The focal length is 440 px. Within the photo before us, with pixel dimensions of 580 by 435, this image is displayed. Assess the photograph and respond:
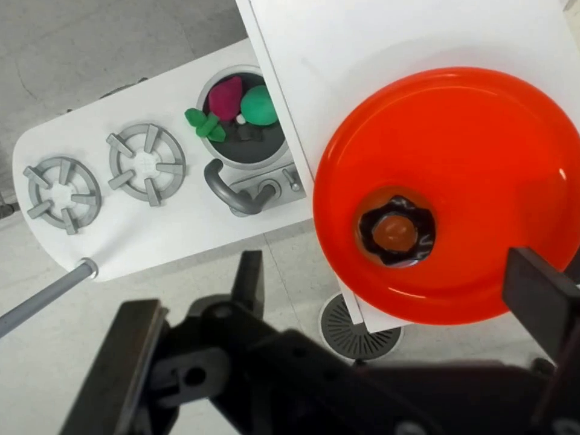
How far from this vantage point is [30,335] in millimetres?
1463

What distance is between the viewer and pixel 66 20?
1.162 meters

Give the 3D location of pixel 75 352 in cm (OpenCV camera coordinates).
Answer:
(-68.9, 43.6, 145.3)

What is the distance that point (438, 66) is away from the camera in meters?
0.298

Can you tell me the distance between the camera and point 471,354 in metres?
1.238

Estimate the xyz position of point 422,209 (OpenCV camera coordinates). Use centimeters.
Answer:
(9.0, -0.6, 29.9)

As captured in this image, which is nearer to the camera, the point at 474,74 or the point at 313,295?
the point at 474,74

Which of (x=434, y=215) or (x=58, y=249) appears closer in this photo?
(x=434, y=215)

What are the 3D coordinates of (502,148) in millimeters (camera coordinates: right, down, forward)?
(146, -47, 301)

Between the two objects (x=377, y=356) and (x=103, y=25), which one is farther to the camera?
(x=377, y=356)

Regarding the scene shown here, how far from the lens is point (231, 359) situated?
102 millimetres

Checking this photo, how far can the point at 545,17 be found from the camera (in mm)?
279

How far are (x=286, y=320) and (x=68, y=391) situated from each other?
80.2 cm

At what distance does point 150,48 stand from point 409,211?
103.7 cm

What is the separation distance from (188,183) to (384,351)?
813mm

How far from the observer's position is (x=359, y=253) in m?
0.338

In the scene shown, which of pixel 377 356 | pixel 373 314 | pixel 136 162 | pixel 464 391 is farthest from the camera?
pixel 377 356

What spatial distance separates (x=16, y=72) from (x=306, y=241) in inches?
35.69

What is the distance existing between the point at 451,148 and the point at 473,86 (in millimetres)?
44

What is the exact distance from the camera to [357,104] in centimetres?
31.4

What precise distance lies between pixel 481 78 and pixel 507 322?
43.18 inches

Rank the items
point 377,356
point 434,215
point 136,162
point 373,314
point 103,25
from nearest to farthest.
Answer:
point 434,215
point 373,314
point 136,162
point 103,25
point 377,356

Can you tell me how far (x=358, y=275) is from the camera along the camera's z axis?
13.25 inches
